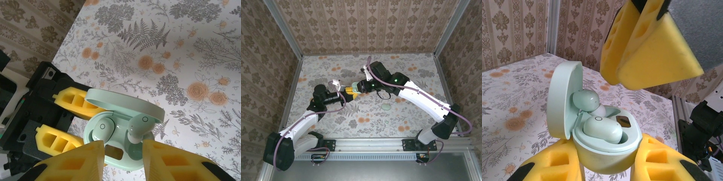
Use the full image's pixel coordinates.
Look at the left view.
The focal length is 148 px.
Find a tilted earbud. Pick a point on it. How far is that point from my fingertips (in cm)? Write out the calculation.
Where the fingertips would meet: at (123, 146), depth: about 9.3 cm
Tilted earbud: at (140, 126), depth: about 10.7 cm
Forward = object depth - fingertip depth = 10.7 - 9.3 = 1.4 cm
Right of the fingertips: about 1.2 cm
Down from the fingertips: about -0.9 cm
Straight-line distance = sqrt(forward^2 + right^2 + down^2) = sqrt(1.4^2 + 1.2^2 + (-0.9)^2) = 2.1 cm
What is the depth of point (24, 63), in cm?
57.4
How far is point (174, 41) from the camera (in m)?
0.371
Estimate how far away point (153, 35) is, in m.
0.403
